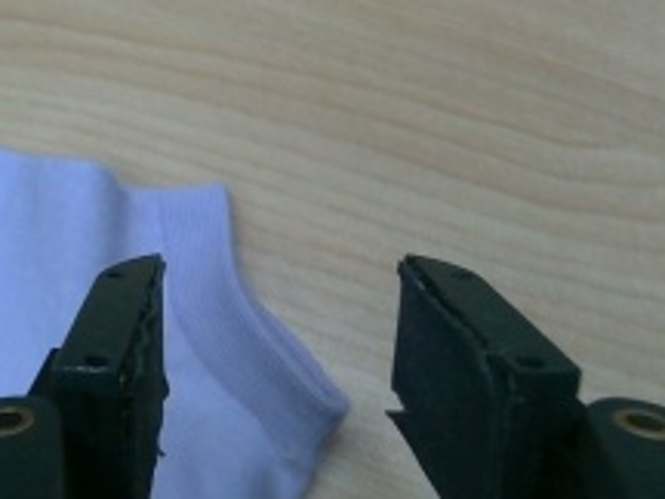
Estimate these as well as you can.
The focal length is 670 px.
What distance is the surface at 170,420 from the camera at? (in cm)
13.7 cm
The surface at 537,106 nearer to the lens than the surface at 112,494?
No
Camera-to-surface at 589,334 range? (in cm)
15.1 cm
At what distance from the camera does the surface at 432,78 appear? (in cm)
18.0 cm
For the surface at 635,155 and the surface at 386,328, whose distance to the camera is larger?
The surface at 635,155
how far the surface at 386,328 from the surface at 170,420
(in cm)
5.1 cm
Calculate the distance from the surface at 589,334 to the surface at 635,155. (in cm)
4.8 cm
